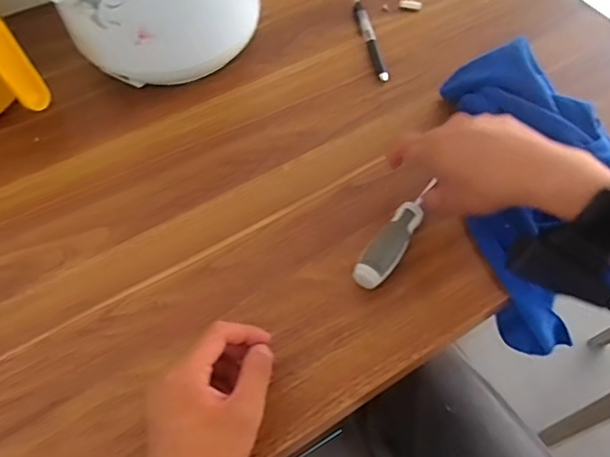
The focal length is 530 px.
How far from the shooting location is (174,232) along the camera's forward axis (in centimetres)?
48.8

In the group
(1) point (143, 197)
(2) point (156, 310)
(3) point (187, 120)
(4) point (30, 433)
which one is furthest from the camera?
(3) point (187, 120)

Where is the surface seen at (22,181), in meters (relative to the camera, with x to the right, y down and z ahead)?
(-0.274, -0.046, 0.527)

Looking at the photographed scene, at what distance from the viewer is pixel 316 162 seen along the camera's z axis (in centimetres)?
52.4

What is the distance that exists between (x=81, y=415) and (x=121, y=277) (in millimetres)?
114

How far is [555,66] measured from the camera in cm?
69.2

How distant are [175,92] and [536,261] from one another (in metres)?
0.413

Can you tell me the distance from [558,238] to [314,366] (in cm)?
20.3

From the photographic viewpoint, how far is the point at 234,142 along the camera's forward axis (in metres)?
0.545

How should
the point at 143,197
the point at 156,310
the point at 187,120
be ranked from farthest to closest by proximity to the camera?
the point at 187,120 > the point at 143,197 > the point at 156,310

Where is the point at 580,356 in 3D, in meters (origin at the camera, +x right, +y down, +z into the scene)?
(0.544, 0.252, 1.018)

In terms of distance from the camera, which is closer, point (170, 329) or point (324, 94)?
point (170, 329)

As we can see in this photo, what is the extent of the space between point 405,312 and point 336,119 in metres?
0.228

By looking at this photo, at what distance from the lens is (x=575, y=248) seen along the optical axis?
1.119ft

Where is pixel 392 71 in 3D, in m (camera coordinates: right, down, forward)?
(0.100, -0.179, 0.588)

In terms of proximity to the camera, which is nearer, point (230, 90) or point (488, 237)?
point (488, 237)

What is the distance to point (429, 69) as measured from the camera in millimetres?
597

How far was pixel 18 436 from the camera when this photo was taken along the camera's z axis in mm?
394

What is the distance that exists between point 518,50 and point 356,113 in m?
0.172

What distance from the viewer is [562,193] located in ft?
1.065

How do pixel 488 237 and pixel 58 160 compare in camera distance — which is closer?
pixel 488 237

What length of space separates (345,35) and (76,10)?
11.51 inches

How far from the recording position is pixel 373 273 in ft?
1.394
